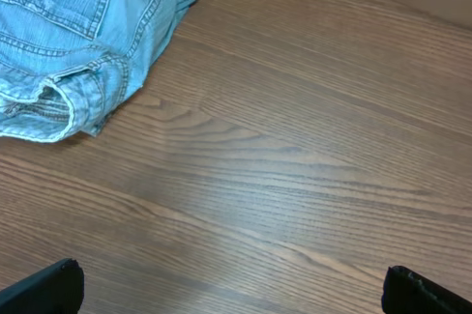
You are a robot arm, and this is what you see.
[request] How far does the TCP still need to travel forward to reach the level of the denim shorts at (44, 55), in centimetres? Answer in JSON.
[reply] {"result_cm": 28.5}
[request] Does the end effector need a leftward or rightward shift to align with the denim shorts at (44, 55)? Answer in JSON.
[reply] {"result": "left"}
